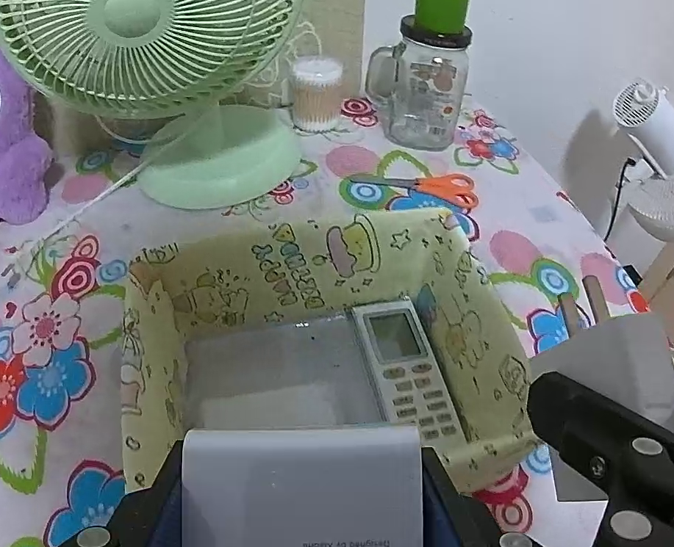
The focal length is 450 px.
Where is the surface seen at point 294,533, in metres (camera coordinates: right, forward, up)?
(-0.009, 0.085, -0.056)

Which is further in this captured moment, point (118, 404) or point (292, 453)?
point (118, 404)

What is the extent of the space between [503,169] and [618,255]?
1024mm

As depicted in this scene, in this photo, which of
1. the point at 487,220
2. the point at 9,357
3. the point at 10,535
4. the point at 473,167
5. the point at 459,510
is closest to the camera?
the point at 459,510

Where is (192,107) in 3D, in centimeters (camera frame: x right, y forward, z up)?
(-11.1, 33.1, 13.6)

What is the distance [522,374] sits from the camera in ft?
0.68

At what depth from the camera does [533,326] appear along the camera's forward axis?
34.4cm

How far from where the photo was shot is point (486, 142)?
514mm

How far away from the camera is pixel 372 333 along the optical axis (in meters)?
0.30

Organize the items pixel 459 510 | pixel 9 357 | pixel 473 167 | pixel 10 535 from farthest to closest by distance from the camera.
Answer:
pixel 473 167 > pixel 9 357 > pixel 10 535 > pixel 459 510

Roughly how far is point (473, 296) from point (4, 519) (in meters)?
0.35

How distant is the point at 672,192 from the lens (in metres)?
0.60

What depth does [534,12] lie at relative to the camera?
54.0 cm

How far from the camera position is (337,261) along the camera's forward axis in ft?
0.93

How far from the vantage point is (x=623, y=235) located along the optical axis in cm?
112.3

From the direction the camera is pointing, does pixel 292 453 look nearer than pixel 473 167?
Yes

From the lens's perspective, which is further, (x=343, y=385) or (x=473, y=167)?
(x=473, y=167)

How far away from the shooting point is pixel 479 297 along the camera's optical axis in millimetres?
243

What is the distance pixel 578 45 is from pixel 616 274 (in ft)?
1.47

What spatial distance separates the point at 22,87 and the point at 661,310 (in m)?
1.64

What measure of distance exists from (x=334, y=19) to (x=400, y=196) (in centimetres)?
24.5

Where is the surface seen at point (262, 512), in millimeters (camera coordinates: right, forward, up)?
(-16, 87, -52)

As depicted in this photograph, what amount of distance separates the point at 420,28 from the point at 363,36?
0.14 metres
